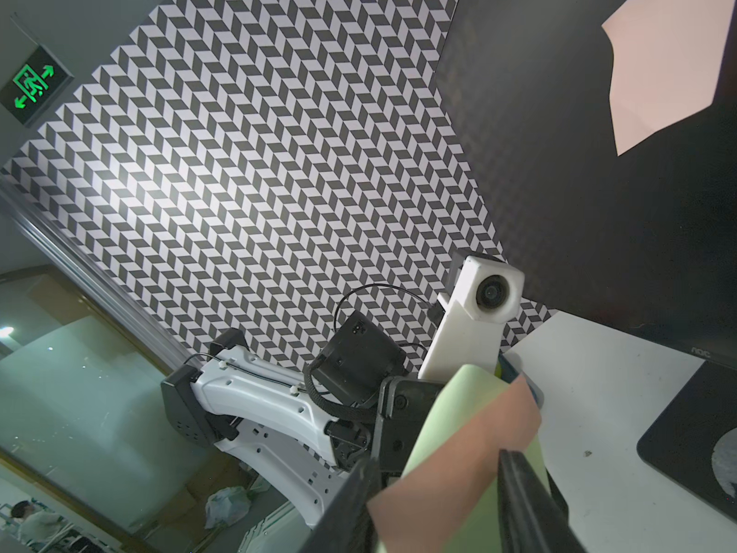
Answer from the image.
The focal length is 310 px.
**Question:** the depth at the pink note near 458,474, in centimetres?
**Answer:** Approximately 8.2 cm.

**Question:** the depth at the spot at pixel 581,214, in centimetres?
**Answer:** Approximately 25.9 cm.

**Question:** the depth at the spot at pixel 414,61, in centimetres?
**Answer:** Approximately 62.0 cm.

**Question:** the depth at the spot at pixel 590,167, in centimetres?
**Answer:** Approximately 22.7 cm.

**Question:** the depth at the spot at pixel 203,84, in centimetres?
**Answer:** Approximately 65.5 cm.

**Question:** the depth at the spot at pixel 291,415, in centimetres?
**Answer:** Approximately 33.5 cm.

